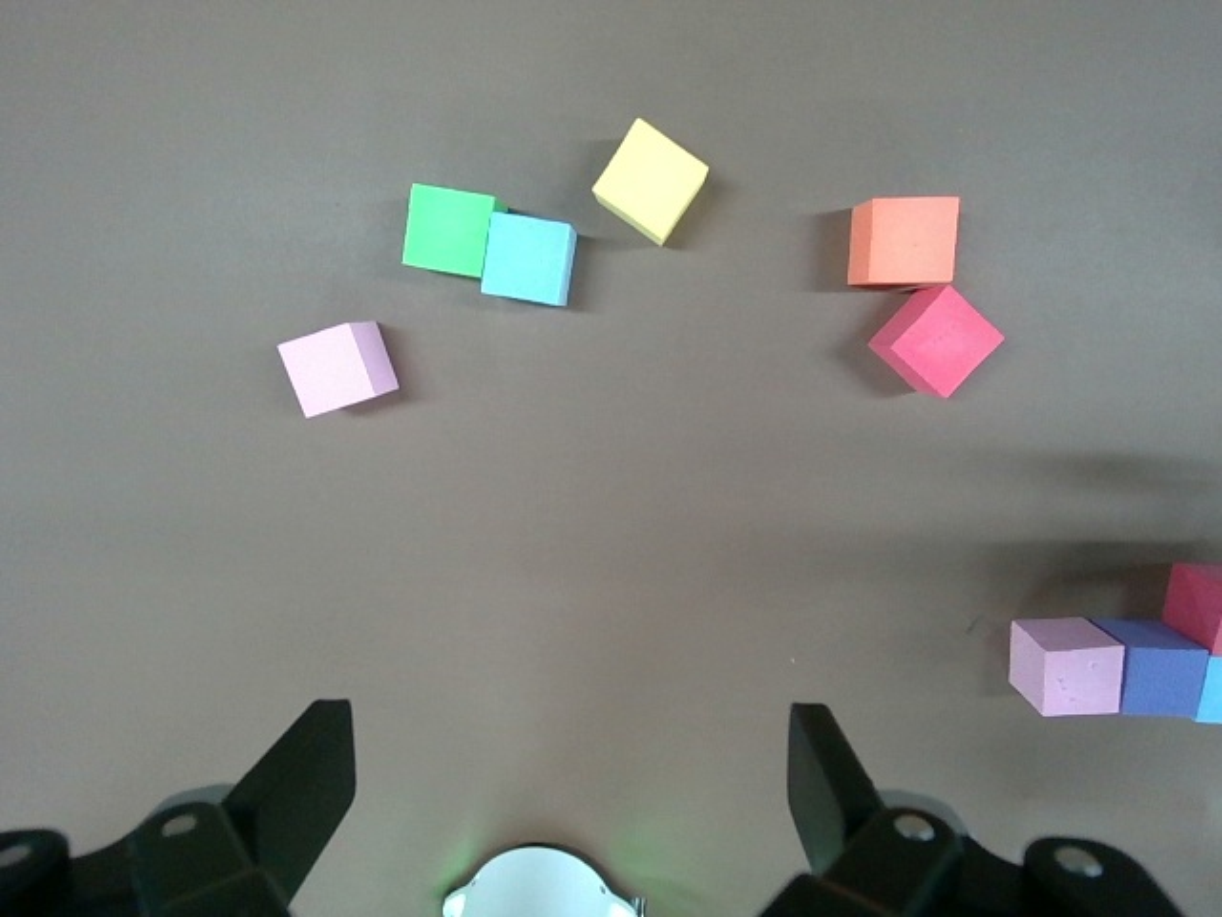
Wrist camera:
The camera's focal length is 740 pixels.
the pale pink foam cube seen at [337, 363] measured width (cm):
7
